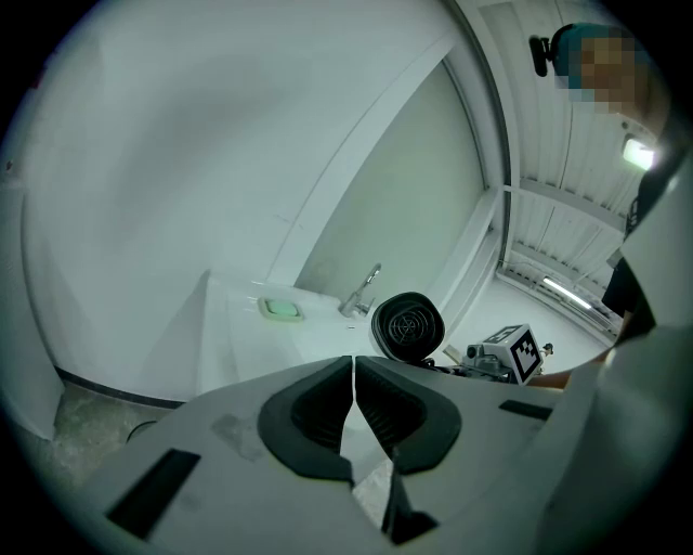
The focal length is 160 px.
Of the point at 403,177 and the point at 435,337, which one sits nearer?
the point at 435,337

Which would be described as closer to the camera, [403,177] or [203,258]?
[203,258]

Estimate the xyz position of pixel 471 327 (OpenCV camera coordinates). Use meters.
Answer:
(3.104, 1.286, 3.439)

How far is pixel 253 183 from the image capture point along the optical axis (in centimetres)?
34.0

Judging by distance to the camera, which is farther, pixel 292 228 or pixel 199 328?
pixel 292 228

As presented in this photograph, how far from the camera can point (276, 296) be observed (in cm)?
47.8

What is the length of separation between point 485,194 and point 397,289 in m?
1.702

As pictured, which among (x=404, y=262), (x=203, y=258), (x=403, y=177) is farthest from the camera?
(x=404, y=262)

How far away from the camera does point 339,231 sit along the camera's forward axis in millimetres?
703

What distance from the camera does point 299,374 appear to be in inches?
2.91

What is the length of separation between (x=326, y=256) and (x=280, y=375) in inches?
26.30

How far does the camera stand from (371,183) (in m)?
0.678

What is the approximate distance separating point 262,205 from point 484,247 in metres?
3.153

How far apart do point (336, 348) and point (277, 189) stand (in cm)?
50.4

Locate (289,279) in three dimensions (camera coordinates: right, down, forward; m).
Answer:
(-0.191, 0.008, 0.518)

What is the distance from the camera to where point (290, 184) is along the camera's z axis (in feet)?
1.283

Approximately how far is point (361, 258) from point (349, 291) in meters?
0.194

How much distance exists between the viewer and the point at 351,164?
0.449 metres

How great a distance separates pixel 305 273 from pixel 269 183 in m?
0.405

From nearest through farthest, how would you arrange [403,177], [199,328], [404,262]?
[199,328] < [403,177] < [404,262]

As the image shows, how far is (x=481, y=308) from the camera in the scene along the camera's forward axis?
340.8 cm

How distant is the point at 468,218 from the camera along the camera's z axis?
153.2cm

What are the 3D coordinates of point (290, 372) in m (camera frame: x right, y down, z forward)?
(-0.030, 0.050, 0.076)
